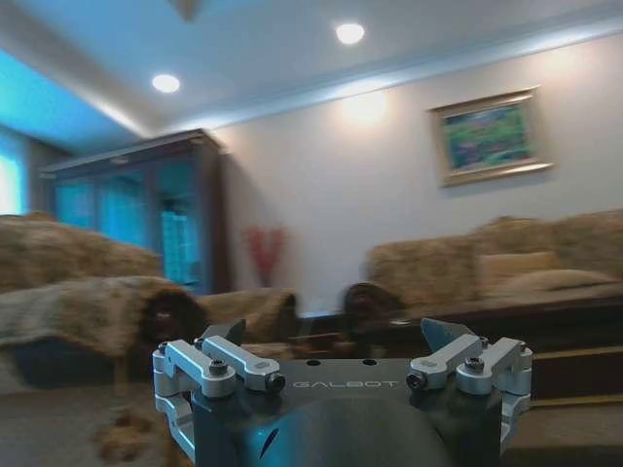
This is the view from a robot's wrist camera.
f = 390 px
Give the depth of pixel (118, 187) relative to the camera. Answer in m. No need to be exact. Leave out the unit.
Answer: 3.3
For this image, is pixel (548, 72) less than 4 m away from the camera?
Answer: yep
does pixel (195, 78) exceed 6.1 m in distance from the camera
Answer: nope
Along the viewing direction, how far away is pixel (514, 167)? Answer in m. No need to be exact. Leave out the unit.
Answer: 2.9
